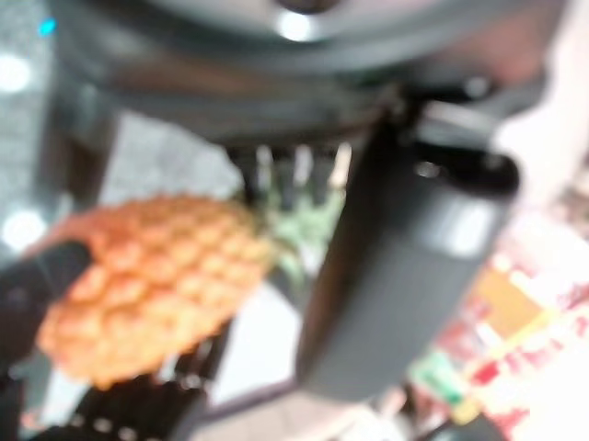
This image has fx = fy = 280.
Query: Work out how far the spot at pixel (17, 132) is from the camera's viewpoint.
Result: 38.6 centimeters
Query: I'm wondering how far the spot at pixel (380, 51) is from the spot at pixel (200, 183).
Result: 55.8 centimeters
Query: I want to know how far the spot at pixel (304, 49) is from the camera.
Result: 4.5 centimeters
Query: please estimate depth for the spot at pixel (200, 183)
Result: 55.1 centimeters
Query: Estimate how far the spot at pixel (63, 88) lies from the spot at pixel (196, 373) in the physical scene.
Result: 17.7 centimeters
